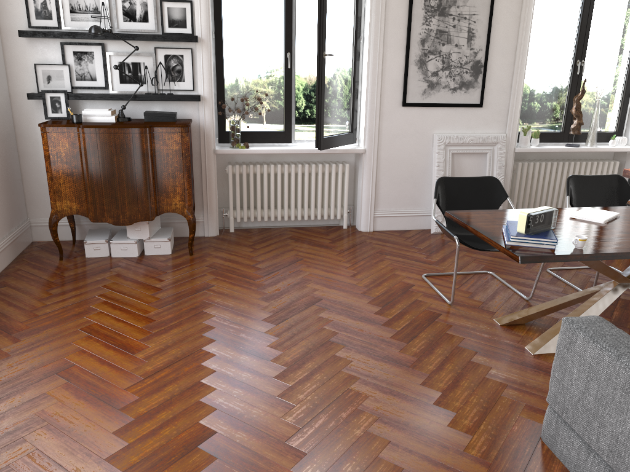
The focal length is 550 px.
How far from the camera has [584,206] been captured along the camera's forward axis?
465 centimetres

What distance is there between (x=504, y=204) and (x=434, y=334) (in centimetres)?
305

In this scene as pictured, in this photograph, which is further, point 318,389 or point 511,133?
point 511,133

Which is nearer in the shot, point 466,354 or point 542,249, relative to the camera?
point 542,249

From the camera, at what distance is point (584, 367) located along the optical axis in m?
2.31

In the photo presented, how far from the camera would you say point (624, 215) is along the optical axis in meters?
3.82

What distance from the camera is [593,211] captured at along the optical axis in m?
3.84

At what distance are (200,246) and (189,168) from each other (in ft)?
2.85

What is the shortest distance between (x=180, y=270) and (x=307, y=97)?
16.0ft

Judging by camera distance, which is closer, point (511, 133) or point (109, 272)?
point (109, 272)

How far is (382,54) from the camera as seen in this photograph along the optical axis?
5426 mm

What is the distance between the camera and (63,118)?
4.95 m

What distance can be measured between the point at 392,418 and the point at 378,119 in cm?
361

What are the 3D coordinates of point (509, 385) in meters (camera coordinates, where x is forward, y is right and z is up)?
(3.10, 1.11, -0.78)

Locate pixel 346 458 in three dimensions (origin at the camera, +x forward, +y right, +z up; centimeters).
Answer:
(248, 14, -96)

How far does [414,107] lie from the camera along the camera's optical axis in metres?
5.68

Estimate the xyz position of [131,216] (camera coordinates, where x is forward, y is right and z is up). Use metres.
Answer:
(4.83, -1.63, 0.28)

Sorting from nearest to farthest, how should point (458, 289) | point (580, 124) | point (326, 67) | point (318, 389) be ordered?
point (318, 389)
point (458, 289)
point (326, 67)
point (580, 124)

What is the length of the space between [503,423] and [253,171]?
150 inches

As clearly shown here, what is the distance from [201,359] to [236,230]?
9.15 ft

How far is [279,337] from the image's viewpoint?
359 cm

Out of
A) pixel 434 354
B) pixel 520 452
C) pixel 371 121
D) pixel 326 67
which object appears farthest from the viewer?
pixel 371 121

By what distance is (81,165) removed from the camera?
4.67m
